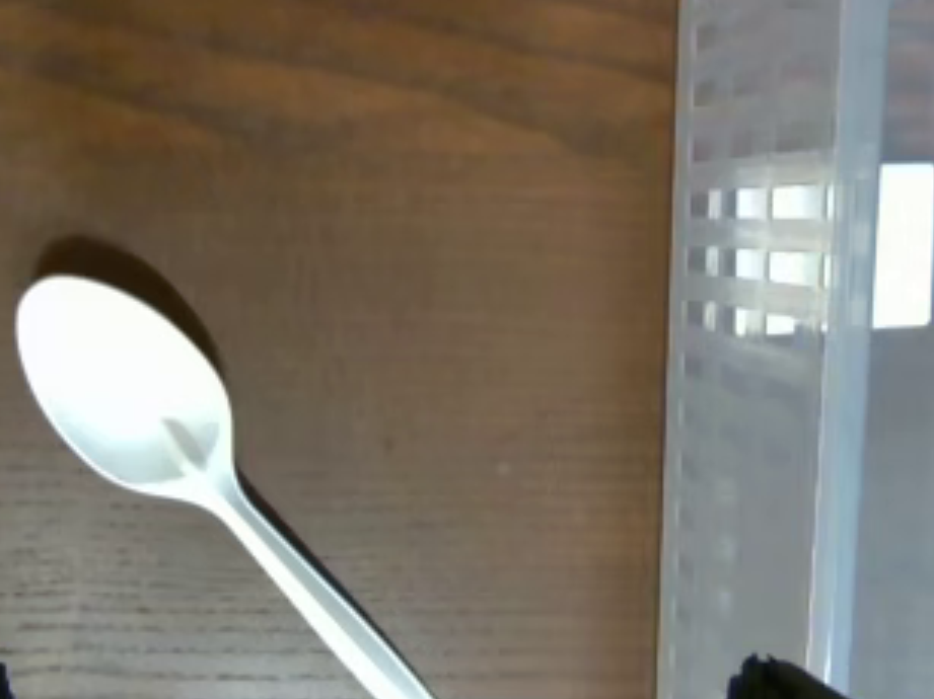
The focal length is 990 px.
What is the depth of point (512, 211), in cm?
25.7
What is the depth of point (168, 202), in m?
0.241
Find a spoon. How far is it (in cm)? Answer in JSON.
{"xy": [126, 387], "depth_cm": 23.6}
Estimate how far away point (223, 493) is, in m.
0.249
